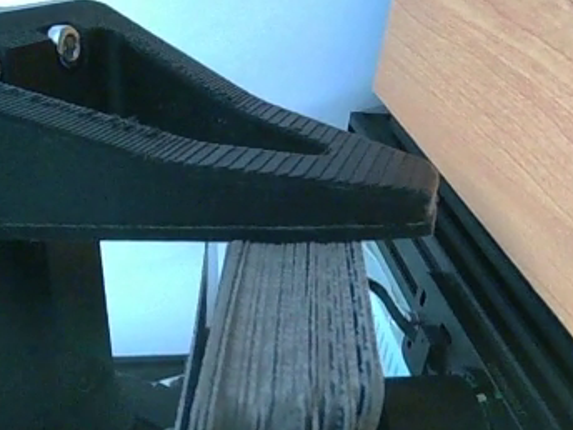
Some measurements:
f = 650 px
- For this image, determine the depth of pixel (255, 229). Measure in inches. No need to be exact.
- Approximately 3 inches.
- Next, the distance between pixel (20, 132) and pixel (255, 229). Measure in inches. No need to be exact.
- Roughly 1 inch.
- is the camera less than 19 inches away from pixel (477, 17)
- yes
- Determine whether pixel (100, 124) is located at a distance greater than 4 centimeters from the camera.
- yes
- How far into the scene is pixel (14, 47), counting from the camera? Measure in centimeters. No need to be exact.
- The camera is 10 centimeters from pixel (14, 47).
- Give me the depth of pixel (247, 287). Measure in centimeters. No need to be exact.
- I'd estimate 7 centimeters.
